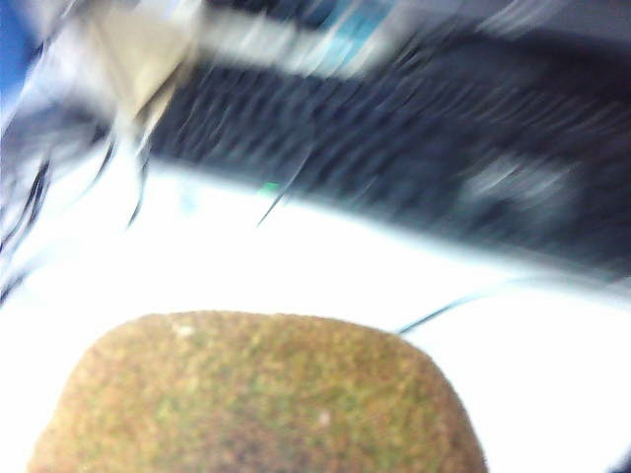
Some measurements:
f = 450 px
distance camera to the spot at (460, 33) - 35.2 centimetres
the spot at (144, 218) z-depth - 41.9 centimetres
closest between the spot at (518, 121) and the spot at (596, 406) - the spot at (596, 406)
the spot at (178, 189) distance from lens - 42.3 centimetres
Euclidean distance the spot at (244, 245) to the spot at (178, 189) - 10.0 centimetres
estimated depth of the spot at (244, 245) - 37.4 centimetres
